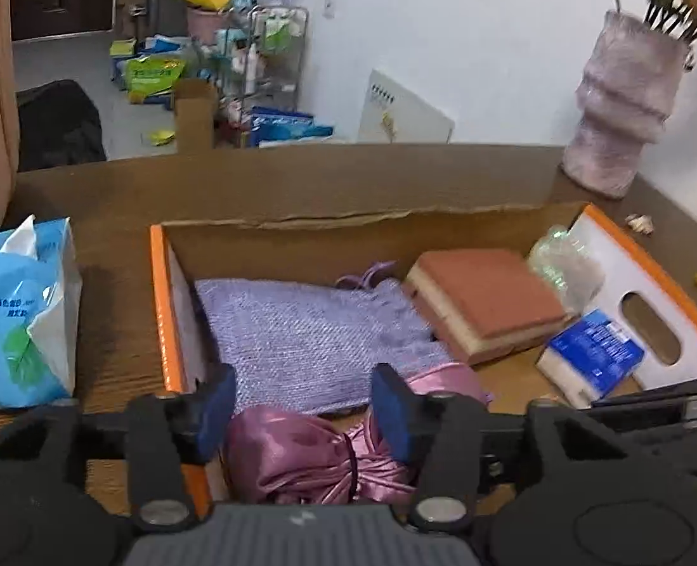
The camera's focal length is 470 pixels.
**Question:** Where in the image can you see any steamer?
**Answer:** can't see any steamer

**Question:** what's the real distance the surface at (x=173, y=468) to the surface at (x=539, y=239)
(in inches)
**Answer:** 12.7

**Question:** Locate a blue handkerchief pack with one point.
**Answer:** (x=596, y=355)

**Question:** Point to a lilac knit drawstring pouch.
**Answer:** (x=307, y=336)

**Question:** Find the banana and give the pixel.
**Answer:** no banana in view

